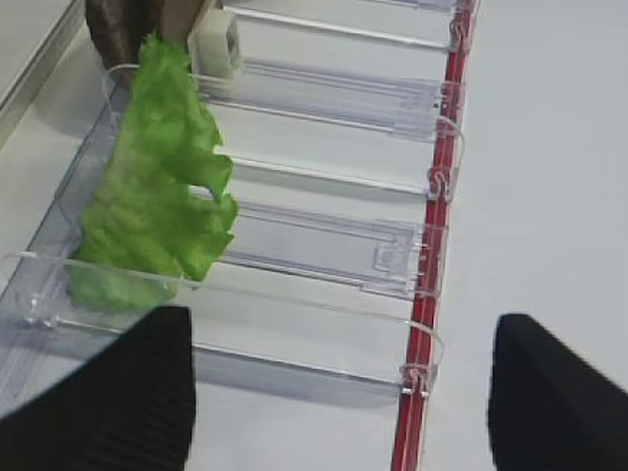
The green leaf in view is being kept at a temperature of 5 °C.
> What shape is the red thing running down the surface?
A long, narrow strip
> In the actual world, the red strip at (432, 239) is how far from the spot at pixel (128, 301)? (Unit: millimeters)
144 mm.
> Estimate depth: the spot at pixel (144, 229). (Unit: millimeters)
292 mm.
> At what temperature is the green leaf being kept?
5 °C
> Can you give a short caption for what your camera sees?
A frilly green leaf rests by a clear plastic rack on a white surface with a red strip.
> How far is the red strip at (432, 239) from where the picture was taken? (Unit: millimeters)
342 mm.
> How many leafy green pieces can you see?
There is one leafy green piece.
